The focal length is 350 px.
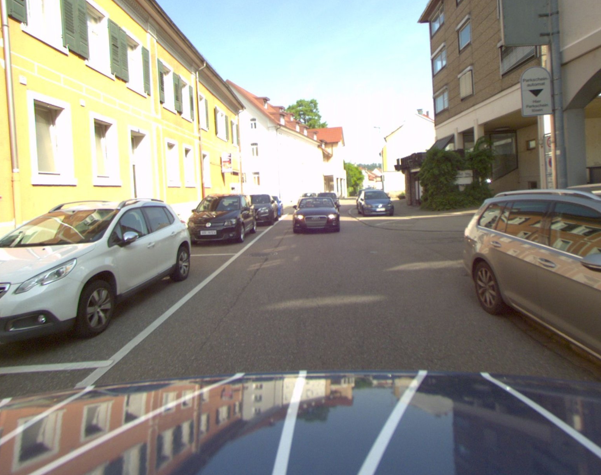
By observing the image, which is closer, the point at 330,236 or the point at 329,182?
the point at 330,236

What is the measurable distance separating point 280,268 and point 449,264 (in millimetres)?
3585

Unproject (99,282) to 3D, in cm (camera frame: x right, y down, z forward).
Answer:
(-234, 51, 422)

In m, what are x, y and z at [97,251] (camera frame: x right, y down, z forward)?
(-2.48, 0.15, 4.40)

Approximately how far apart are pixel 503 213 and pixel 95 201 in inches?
379

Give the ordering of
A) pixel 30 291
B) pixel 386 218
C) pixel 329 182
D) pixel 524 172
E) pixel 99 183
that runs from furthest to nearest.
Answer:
1. pixel 329 182
2. pixel 524 172
3. pixel 386 218
4. pixel 99 183
5. pixel 30 291

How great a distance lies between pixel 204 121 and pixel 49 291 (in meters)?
17.5

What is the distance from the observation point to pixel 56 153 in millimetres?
8322

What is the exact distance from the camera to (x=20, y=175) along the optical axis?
280 inches

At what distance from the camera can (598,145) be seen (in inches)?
770

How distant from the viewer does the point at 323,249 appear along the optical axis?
33.2ft

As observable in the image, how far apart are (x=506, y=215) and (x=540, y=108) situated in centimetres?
300

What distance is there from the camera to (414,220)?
17119 mm

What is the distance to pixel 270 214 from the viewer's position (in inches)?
663

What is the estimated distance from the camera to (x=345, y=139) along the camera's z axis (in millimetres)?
64217

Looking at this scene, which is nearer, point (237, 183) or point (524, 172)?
point (524, 172)

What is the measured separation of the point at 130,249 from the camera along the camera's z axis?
4835 millimetres

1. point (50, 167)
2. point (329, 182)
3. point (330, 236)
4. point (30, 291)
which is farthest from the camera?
point (329, 182)

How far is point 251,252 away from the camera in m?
10.3

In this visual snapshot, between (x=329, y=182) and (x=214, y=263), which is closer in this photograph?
(x=214, y=263)

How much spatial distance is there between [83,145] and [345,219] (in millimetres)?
14713

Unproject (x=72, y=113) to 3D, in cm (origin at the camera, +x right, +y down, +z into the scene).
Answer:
(-571, -310, 859)

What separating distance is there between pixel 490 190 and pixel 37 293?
24984 millimetres
